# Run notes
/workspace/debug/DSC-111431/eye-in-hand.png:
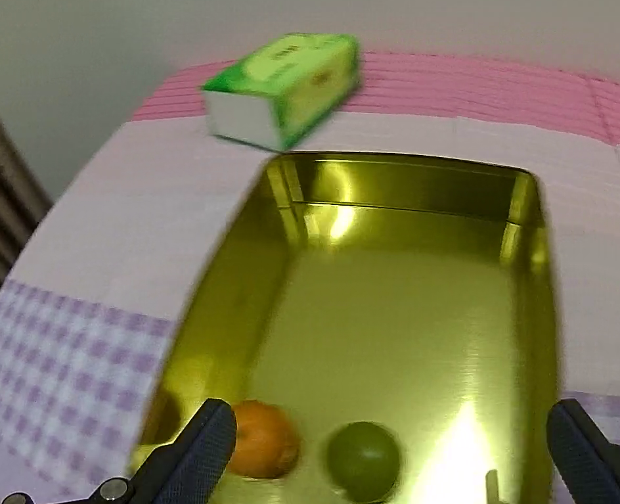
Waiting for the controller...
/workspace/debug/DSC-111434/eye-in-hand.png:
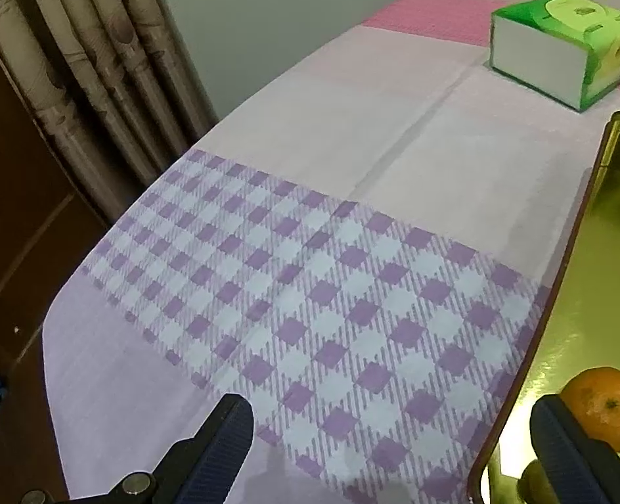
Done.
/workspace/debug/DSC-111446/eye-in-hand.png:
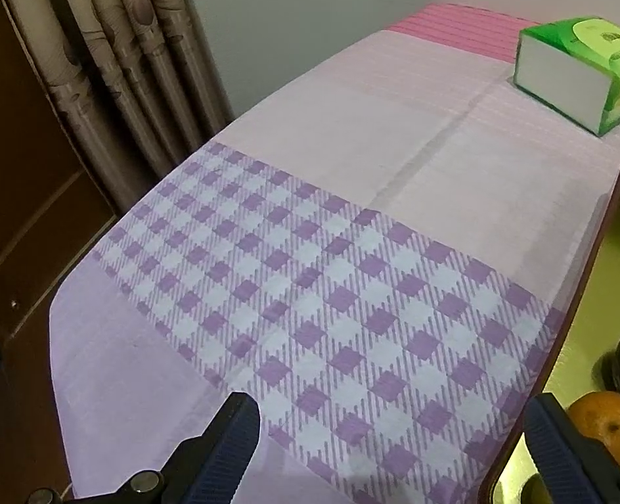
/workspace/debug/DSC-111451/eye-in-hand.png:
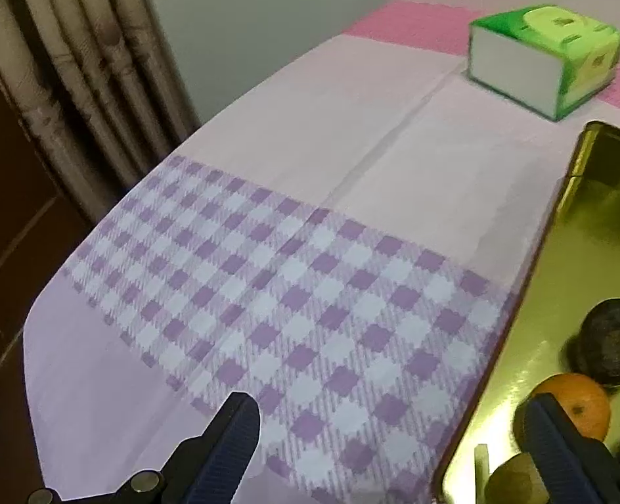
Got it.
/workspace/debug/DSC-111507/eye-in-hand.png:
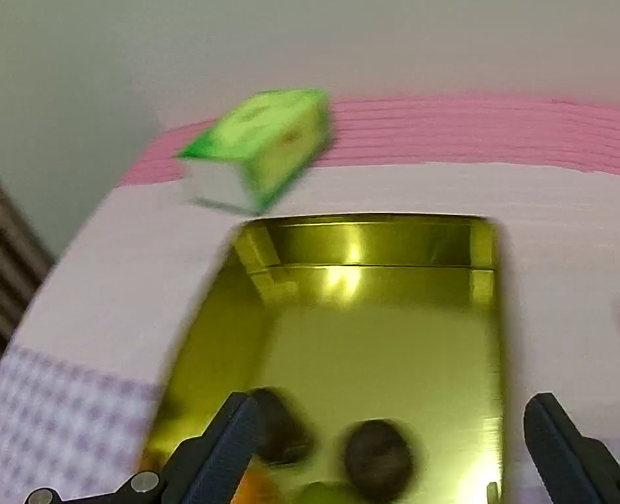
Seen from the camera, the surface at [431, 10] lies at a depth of 15 inches.
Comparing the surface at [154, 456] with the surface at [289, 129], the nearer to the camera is the surface at [154, 456].
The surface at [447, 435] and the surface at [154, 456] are 6 inches apart.
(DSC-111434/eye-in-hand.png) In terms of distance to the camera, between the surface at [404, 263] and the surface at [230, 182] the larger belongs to the surface at [230, 182].
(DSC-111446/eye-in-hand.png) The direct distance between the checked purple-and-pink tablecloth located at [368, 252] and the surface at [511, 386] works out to 4 inches.
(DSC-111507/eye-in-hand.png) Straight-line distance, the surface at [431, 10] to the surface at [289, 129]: 8 inches.
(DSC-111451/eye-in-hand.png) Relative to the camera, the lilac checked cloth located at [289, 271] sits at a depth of 9 inches.
